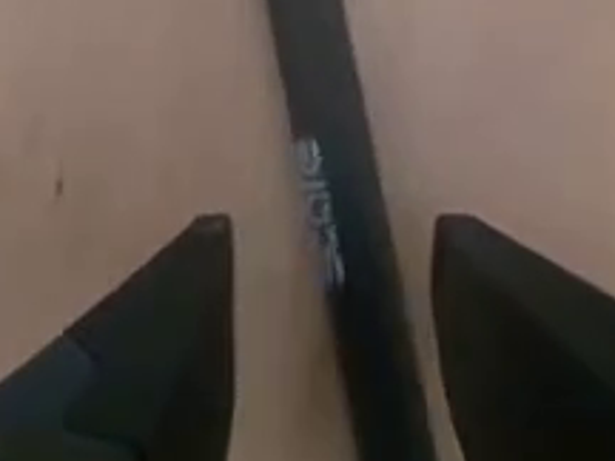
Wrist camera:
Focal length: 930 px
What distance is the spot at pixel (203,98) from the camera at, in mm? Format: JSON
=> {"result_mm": 119}
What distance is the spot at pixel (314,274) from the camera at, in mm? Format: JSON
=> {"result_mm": 122}
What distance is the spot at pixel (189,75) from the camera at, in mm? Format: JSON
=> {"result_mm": 118}
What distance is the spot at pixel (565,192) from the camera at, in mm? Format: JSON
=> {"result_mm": 126}
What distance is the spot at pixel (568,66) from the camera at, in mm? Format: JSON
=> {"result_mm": 125}
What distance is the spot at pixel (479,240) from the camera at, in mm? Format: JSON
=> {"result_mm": 102}
